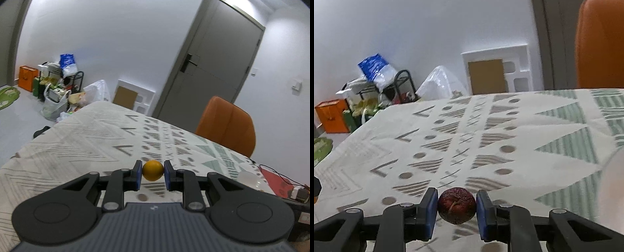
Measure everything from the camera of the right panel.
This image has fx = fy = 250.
depth at the dark red wrinkled fruit at (456, 205) ... 0.12 m
depth at the point at (376, 33) ... 1.78 m
depth at the point at (476, 74) ... 1.68 m
depth at the point at (441, 17) ... 1.59 m
depth at the point at (331, 28) ... 1.86 m
